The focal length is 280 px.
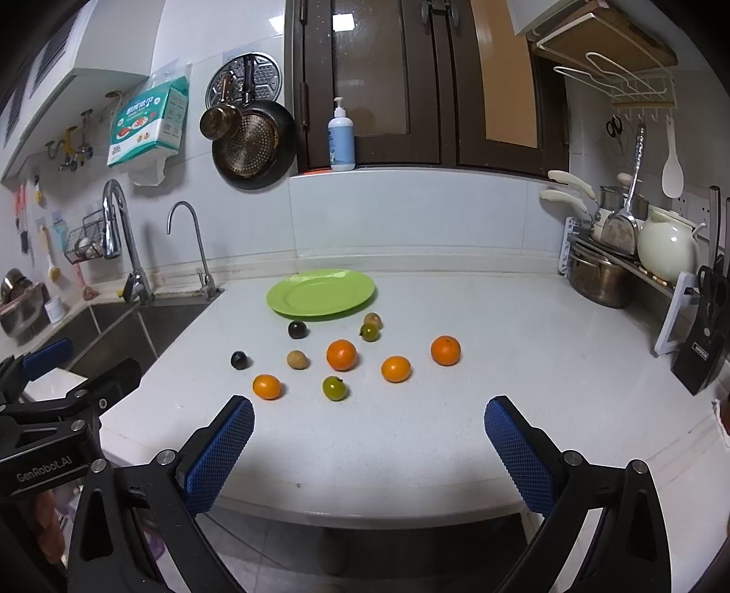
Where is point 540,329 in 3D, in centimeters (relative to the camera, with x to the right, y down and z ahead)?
(30.2, 2.8, 43.0)

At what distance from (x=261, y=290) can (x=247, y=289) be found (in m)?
0.04

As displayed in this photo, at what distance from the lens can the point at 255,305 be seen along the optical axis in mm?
556

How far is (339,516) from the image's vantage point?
19.4 centimetres

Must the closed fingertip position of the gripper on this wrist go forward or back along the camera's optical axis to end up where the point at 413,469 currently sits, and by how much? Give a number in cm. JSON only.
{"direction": "forward", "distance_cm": 10.6}

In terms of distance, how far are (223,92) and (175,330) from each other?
0.58 metres

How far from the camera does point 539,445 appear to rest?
7.0 centimetres

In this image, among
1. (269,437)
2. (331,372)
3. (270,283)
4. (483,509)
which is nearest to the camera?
(483,509)

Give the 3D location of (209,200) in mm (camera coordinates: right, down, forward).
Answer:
(-422, -301, 614)

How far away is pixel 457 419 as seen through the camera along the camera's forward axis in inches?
11.19

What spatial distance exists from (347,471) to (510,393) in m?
0.21

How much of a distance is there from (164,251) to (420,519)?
90.9cm

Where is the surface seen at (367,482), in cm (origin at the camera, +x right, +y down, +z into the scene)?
(-0.2, 15.4, 22.4)

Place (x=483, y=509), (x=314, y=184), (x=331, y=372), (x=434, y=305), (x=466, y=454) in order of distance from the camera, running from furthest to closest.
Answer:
1. (x=314, y=184)
2. (x=434, y=305)
3. (x=331, y=372)
4. (x=466, y=454)
5. (x=483, y=509)

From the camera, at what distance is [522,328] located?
0.44 m

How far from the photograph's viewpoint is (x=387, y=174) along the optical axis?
58.7 centimetres

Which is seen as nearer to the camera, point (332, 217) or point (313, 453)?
point (313, 453)

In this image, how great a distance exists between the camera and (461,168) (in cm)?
62.5

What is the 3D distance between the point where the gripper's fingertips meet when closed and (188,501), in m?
0.09

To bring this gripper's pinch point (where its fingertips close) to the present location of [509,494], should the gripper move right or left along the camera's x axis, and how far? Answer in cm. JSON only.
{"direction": "right", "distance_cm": 12.7}

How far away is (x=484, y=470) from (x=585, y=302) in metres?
0.52

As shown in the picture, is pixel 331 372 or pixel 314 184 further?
pixel 314 184

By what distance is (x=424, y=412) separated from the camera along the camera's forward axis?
29.9 cm

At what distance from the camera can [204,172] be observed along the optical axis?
57.6 cm

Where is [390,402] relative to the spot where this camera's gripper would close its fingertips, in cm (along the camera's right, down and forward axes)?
(2.4, 6.7, 18.6)

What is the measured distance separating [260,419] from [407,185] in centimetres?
55.9
